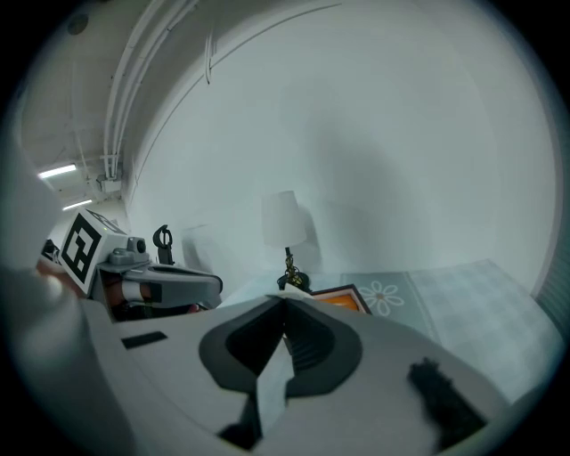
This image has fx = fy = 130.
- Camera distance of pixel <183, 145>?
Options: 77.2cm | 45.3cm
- 77.2cm
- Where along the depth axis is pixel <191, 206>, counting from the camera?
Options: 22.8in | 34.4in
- 34.4in
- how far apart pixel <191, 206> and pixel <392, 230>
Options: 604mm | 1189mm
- 1189mm
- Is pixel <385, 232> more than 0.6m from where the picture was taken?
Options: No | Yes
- No
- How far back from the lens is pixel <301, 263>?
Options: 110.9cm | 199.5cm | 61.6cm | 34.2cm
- 61.6cm
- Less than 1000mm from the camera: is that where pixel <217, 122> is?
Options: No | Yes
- Yes
